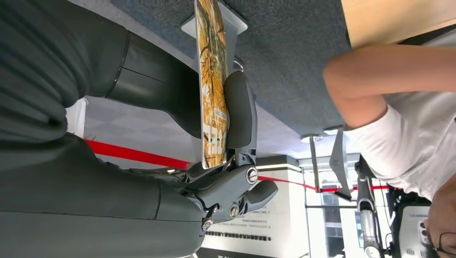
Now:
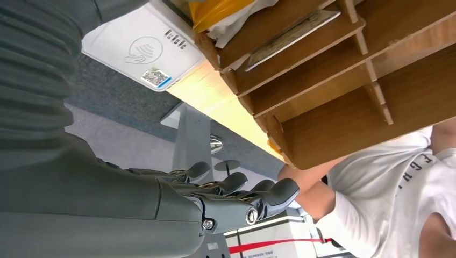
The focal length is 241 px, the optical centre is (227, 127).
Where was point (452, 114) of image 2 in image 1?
out of view
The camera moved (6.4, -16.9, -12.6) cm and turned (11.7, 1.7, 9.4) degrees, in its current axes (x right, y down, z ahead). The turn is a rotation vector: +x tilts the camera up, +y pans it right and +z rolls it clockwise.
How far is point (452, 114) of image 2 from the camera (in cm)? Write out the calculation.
Match in image 1: out of view, so can't triangulate
Depth ≈ 18.4 cm
